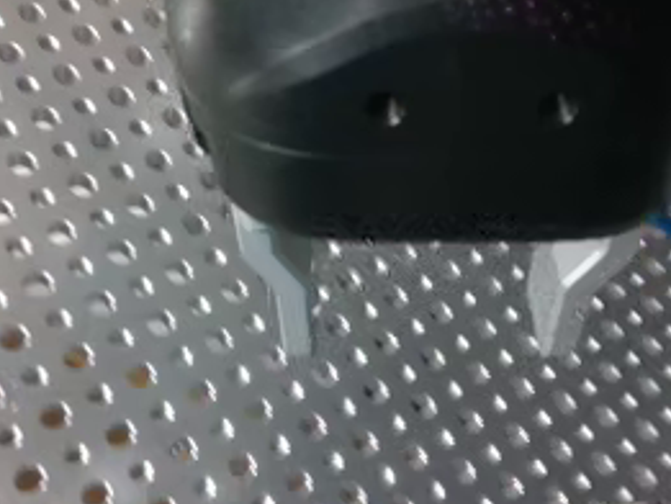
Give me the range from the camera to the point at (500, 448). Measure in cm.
29 centimetres.
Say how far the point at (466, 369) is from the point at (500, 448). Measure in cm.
3 centimetres.
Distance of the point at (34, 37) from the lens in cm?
29 centimetres.
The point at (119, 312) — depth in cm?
26 centimetres.
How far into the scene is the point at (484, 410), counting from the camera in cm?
29 centimetres.
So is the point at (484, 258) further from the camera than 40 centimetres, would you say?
No.
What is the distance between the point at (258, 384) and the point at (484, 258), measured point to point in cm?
11 centimetres.
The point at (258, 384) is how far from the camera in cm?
27 centimetres.
